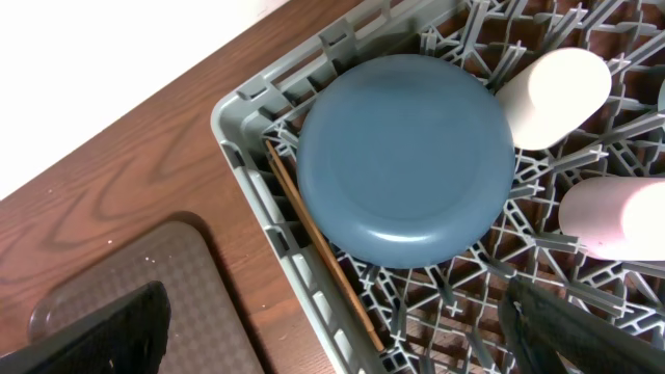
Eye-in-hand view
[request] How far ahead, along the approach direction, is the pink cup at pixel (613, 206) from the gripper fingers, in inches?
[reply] 5.9 in.
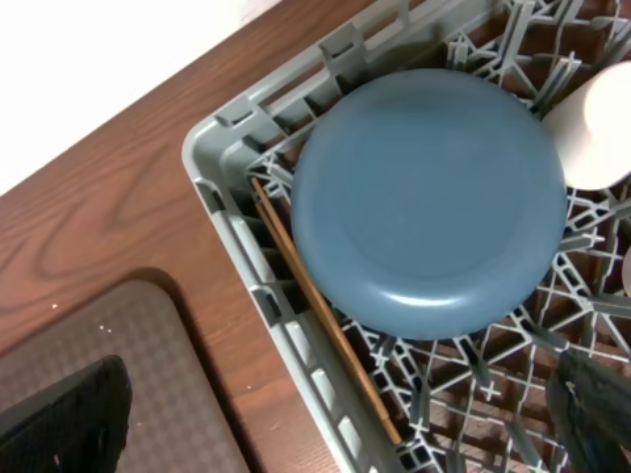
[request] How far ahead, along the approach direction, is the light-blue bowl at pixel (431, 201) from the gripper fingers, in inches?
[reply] 7.3 in.
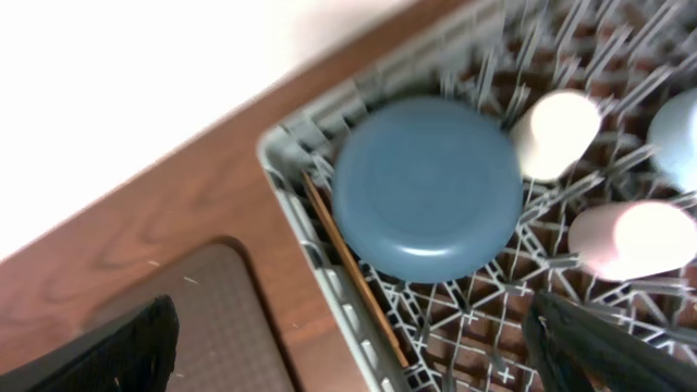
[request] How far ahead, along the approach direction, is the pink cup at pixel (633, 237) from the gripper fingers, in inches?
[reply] 6.8 in.
